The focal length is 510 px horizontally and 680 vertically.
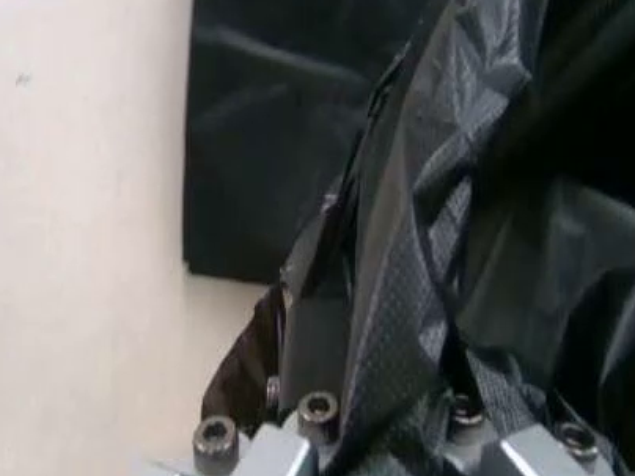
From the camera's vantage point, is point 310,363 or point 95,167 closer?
point 310,363

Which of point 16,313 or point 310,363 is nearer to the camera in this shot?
point 310,363

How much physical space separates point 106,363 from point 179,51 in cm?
18.1

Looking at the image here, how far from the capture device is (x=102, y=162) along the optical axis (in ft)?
1.160

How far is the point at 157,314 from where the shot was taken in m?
0.381

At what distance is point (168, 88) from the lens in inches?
13.92

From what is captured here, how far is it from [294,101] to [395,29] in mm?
76

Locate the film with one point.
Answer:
(404, 379)

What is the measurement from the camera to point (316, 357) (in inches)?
4.35

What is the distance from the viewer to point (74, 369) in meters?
0.376

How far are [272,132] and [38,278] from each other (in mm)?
185

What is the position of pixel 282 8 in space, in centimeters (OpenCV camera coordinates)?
(-2.2, -11.0, 33.4)

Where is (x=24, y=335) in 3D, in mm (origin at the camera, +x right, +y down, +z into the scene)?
(-213, 53, 365)

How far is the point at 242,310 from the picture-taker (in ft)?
1.297

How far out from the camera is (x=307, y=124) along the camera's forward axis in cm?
35.1

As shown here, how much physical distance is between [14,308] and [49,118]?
0.106m

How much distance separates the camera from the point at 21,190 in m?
0.347
